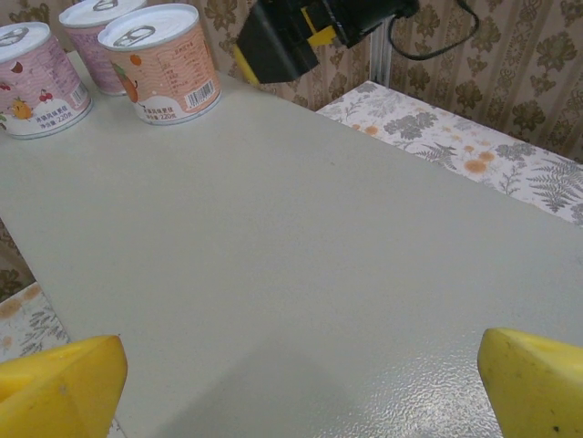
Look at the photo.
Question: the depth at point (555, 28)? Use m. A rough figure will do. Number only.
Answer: 0.64

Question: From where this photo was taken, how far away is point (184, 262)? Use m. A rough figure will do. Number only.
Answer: 0.19

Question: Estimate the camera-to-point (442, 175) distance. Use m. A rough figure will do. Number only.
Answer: 0.21

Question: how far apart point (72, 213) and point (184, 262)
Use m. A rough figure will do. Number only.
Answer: 0.10

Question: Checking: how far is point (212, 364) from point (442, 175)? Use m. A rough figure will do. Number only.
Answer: 0.16

